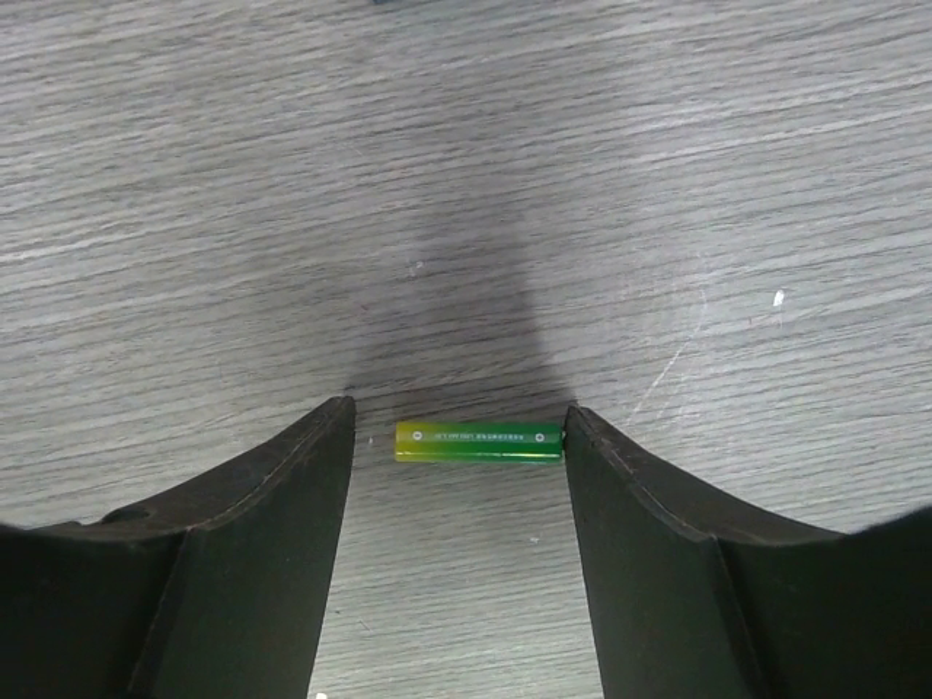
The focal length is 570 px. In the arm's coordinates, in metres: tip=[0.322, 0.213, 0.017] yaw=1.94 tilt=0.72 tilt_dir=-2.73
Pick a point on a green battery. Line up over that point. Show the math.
Green battery: pixel (492, 443)
Going straight down, the gripper lands at: (457, 417)
Error right in the picture ≈ 0.010 m
Error up in the picture ≈ -0.006 m
Picture right, in the arm's axes = (cos(yaw), sin(yaw)) = (cos(1.94), sin(1.94)) = (-0.361, 0.933)
Picture up, in the arm's axes = (-sin(yaw), cos(yaw)) = (-0.933, -0.361)
Move = error right · picture right + error up · picture up = 0.010 · (-0.361, 0.933) + (-0.006) · (-0.933, -0.361) = (0.002, 0.011) m
Goal = tip + move = (0.322, 0.213) + (0.002, 0.011) = (0.324, 0.224) m
Length of the move = √(0.002² + 0.011²) = 0.011 m
Lined up to begin with (within 0.02 m)? 0.011 < 0.02, so yes
